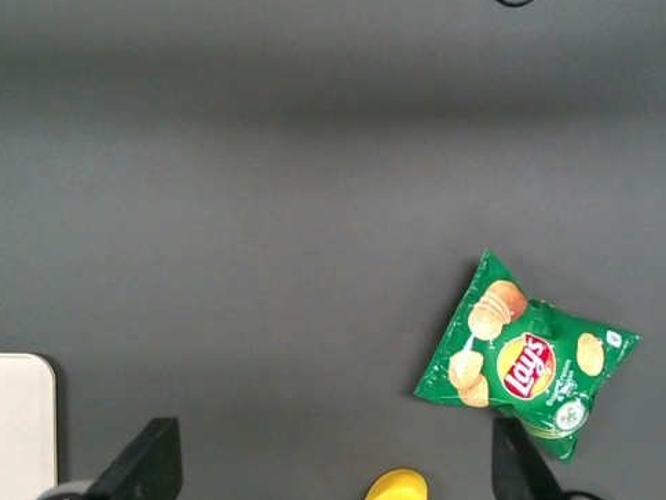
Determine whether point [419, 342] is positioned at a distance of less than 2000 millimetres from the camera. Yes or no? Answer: yes
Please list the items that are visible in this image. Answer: Green Lay's chip bag, rounded yellow object, pale round-cornered object, black gripper fingers
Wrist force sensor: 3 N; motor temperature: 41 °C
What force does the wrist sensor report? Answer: The wrist sensor reports a force of 3 N.
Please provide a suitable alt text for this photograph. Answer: Green Lay's chip bag on a grey surface near a robotic gripper
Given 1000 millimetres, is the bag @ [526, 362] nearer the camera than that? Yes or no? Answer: yes
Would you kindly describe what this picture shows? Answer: A green bag of Lay's chips lies on a dark grey surface, with a rounded yellow object at the bottom edge, a pale object with rounded corners at the left, and two black gripper fingers in the foreground.
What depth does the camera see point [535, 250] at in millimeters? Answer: 624
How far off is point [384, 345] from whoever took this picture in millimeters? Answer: 640
